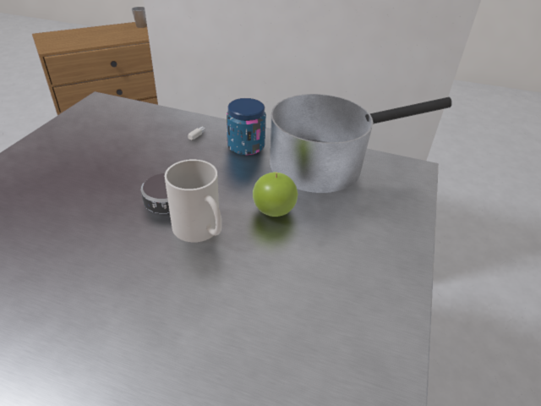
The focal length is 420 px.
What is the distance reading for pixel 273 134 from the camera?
32.10 inches

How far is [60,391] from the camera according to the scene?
50.7 centimetres

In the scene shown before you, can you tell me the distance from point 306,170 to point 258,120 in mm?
162

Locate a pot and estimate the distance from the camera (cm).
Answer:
(328, 126), 94.2 cm

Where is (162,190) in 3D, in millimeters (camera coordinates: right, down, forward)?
(-194, -22, 754)

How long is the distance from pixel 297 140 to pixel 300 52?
528 mm

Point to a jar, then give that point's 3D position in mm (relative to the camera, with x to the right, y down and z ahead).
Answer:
(246, 126), at (-50, -158, 864)

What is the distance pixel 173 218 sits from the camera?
2.266 feet

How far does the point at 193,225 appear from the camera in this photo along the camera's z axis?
0.683 metres

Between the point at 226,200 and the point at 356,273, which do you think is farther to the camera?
the point at 226,200

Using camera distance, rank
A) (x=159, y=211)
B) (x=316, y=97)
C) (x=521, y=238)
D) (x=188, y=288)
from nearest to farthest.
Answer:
(x=188, y=288) → (x=159, y=211) → (x=316, y=97) → (x=521, y=238)

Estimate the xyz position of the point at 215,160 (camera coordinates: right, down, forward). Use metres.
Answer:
(-0.117, -0.091, 0.896)

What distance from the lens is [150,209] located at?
753 millimetres

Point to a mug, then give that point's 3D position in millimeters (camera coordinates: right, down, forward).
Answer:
(193, 202), at (-119, -1, 652)

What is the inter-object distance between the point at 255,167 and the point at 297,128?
0.144 meters

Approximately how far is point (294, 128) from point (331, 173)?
0.191 metres

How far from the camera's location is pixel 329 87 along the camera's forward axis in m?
1.223

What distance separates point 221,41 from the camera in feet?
4.084

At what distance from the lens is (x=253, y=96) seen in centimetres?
132.0

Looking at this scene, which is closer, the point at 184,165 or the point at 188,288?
the point at 188,288
